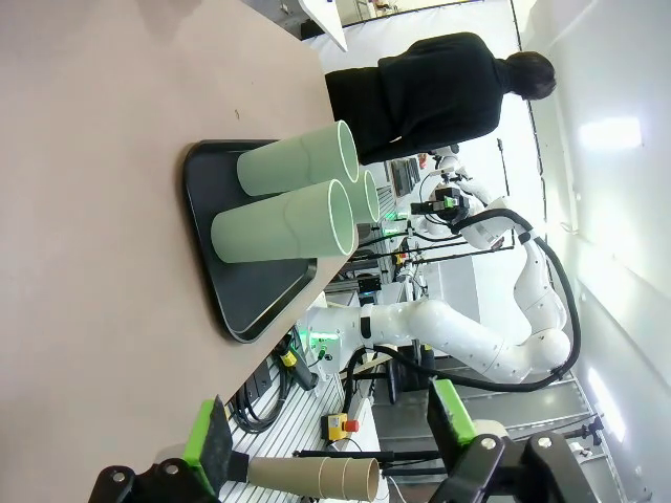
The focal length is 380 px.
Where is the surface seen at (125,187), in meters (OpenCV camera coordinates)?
(-0.199, -0.067, 0.321)

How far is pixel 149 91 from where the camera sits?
1.168 ft

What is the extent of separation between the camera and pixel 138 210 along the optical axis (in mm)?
336

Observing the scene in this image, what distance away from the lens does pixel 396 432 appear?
12.008ft

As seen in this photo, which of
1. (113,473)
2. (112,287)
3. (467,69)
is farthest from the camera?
(467,69)

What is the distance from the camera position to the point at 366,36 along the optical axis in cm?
296.2

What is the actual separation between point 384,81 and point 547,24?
319.9cm

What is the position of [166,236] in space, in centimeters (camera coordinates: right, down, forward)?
(-17.6, -2.2, 37.3)

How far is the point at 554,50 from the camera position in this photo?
3006mm

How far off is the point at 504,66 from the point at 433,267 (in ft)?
5.897

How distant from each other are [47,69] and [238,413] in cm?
63.5

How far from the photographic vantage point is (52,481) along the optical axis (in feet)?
0.624

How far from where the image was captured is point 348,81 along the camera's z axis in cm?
117.8

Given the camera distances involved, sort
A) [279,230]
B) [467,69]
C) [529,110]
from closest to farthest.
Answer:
[279,230] < [467,69] < [529,110]

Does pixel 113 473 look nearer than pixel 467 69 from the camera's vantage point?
Yes

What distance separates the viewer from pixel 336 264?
2.930 ft

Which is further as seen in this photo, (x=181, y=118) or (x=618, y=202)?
(x=618, y=202)

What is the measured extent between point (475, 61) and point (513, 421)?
344.6 centimetres

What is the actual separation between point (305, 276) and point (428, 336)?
1.268ft

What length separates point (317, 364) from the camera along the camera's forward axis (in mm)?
1011

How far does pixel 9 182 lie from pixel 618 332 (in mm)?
3765

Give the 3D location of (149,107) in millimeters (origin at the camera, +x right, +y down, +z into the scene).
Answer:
(-200, -162, 356)

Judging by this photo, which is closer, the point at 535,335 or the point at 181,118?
the point at 181,118
